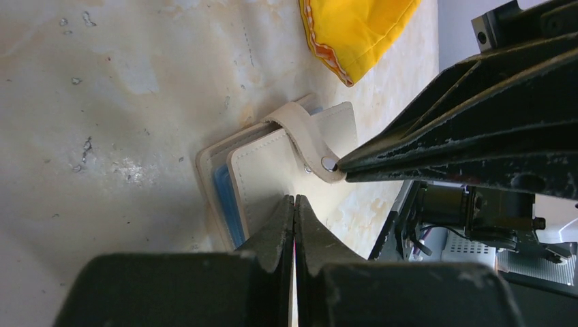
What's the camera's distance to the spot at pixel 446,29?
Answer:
58.0 cm
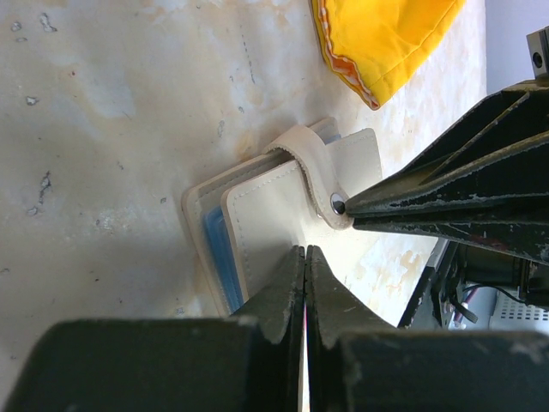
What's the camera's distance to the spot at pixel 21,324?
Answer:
9.4 cm
